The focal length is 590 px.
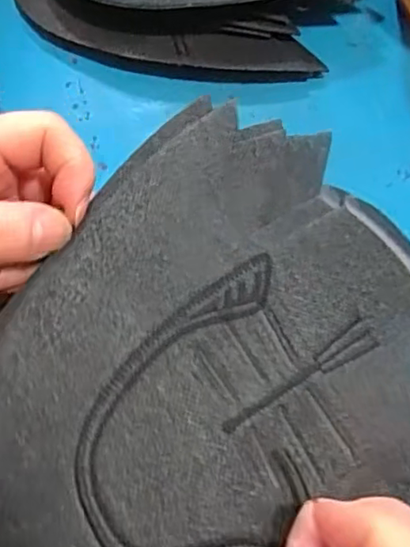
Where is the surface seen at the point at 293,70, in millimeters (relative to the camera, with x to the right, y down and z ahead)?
(51, -118, 331)

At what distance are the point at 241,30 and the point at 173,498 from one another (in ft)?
0.796

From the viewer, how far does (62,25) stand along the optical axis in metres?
0.323

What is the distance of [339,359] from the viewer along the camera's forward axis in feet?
0.746

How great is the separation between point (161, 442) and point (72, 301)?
5.6cm

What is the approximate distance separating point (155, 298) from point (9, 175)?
0.076 metres

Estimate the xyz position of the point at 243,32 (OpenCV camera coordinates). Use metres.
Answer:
(0.023, -0.140, 0.327)

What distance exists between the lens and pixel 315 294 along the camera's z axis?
230 millimetres

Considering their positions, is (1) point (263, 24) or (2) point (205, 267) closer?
(2) point (205, 267)

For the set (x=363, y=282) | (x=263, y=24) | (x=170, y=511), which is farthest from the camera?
(x=263, y=24)

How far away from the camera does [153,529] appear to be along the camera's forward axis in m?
0.209

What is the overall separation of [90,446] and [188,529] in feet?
0.132

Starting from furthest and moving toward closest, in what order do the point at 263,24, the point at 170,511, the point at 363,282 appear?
the point at 263,24
the point at 363,282
the point at 170,511

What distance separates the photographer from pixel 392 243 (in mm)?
240

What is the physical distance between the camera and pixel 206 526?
0.211m

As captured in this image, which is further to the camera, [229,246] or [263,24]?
[263,24]

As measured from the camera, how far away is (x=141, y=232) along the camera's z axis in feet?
0.742

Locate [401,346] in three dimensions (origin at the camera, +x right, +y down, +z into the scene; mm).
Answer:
(70, 24, 232)

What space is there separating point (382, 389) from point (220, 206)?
0.085 m

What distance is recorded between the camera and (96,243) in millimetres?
223

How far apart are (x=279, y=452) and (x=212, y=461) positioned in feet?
0.074

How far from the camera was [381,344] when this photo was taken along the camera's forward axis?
0.231m

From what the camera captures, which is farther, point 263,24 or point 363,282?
point 263,24
